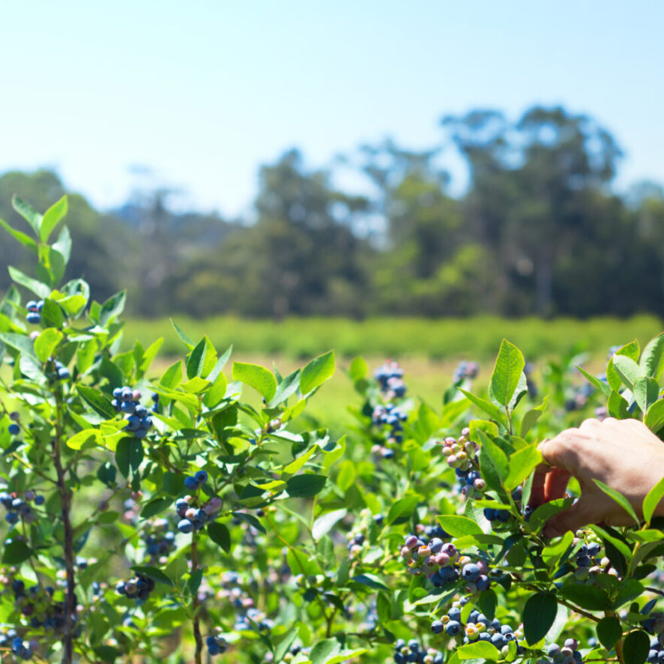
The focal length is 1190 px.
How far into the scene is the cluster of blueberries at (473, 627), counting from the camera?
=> Its depth is about 39.9 in.
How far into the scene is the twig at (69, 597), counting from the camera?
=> Its depth is about 47.5 in.
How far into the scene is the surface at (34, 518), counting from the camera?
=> Its depth is about 50.3 in.
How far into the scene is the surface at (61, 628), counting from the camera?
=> Its depth is about 49.7 in.
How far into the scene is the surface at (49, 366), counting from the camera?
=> Its depth is about 46.9 in.
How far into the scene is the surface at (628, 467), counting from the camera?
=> Its depth is about 35.0 in.
